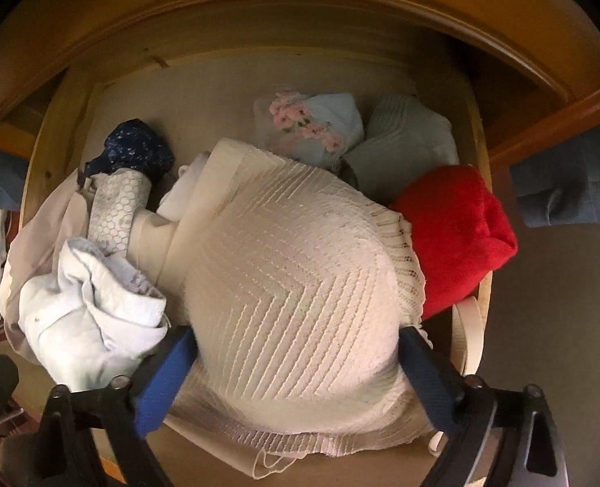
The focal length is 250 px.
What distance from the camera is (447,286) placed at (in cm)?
10.0

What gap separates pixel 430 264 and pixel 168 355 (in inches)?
4.47

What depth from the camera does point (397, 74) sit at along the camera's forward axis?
0.561 ft

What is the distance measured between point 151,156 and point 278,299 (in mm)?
151

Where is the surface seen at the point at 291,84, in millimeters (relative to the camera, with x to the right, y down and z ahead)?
(-7, -126, 171)

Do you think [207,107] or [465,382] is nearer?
[465,382]

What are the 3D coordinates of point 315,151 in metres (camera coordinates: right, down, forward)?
(0.009, -0.052, 0.137)

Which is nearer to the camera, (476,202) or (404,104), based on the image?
(476,202)

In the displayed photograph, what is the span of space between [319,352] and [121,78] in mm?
302

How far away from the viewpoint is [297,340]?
7.5 centimetres

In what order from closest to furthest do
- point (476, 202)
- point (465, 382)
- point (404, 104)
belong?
point (465, 382)
point (476, 202)
point (404, 104)

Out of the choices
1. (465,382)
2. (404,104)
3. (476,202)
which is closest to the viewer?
(465,382)

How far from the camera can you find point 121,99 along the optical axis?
173 millimetres

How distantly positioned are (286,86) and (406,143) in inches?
4.05

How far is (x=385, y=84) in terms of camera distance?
6.72 inches

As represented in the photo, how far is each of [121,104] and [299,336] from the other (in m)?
0.261

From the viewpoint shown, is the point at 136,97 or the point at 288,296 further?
the point at 136,97

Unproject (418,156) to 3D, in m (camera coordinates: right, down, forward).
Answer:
(0.075, -0.056, 0.142)

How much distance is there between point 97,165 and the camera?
0.499 feet

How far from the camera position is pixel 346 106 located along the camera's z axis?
0.132 meters

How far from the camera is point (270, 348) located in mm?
76

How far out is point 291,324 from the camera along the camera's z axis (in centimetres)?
7.5

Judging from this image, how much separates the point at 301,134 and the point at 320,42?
0.364 ft
